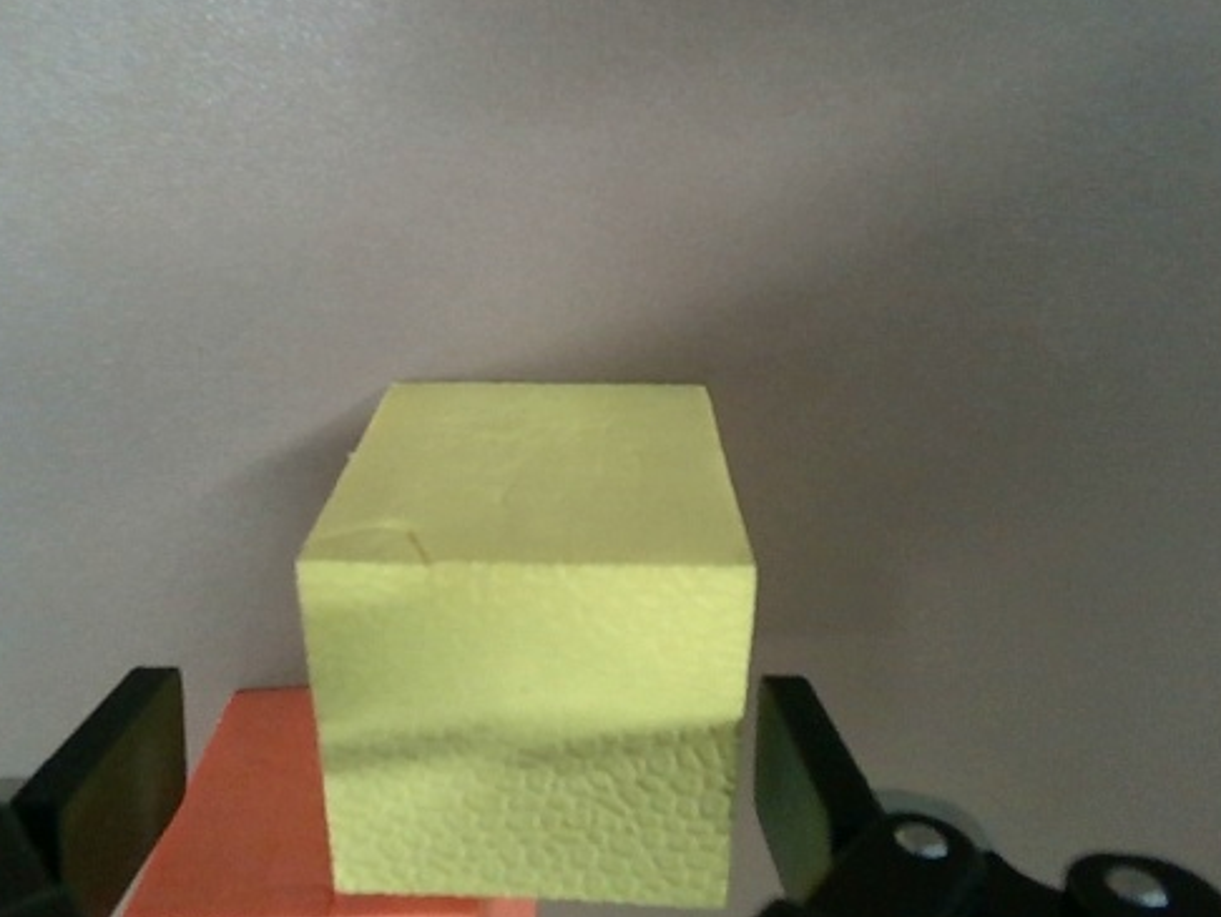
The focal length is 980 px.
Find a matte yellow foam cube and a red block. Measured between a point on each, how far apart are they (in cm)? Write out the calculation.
Matte yellow foam cube: at (528, 566), depth ≈ 12.5 cm
Red block: at (237, 873), depth ≈ 16.7 cm
Difference in the image plane ≈ 8.0 cm
Depth difference = 16.7 - 12.5 = 4.2 cm
Total distance = √(difference in the image plane² + depth difference²) = √(8.0² + 4.2²) = 9.0 cm
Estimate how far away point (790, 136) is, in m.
0.166
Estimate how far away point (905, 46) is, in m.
0.159
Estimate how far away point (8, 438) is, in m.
0.195
